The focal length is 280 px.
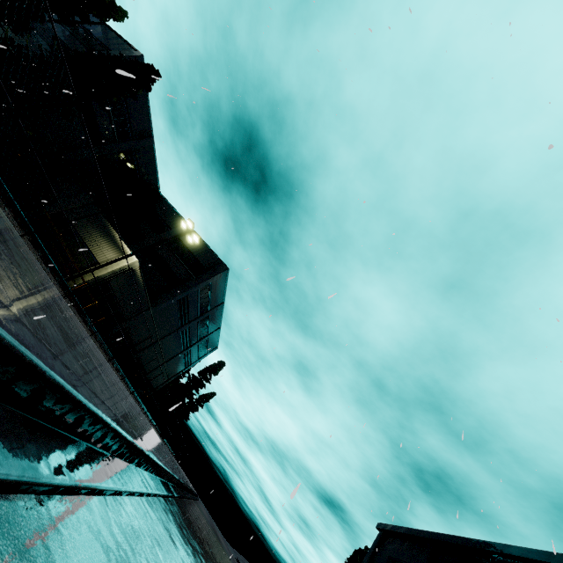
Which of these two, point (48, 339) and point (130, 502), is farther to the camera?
point (130, 502)

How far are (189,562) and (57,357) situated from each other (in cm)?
431

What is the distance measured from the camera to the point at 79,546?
1.42 metres

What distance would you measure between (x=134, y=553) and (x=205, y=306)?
123ft

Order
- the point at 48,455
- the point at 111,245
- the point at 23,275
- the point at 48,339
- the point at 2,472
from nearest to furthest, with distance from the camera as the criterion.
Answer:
1. the point at 2,472
2. the point at 48,455
3. the point at 48,339
4. the point at 23,275
5. the point at 111,245

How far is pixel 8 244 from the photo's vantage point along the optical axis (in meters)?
3.15

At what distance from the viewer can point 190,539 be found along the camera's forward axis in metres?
5.78

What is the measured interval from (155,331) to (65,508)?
35.2 m

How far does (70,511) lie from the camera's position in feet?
5.10

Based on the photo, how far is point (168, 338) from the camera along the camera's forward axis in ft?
120

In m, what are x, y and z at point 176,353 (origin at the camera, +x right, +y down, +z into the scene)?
(-15.86, 10.82, 42.47)

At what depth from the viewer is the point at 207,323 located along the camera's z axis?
4269 cm

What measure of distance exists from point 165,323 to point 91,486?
34606 mm

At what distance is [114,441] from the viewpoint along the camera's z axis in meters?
2.72

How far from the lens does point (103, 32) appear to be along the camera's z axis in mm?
28484

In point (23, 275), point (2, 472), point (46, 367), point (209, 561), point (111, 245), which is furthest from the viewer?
point (111, 245)

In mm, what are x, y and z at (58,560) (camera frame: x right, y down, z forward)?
(-941, 1178, 1188)

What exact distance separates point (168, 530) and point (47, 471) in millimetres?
3817

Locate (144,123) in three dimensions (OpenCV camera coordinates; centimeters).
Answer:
(-1548, -1787, 3186)

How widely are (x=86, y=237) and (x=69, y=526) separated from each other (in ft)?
88.4

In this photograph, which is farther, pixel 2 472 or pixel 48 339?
pixel 48 339

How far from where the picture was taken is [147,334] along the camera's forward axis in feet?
108
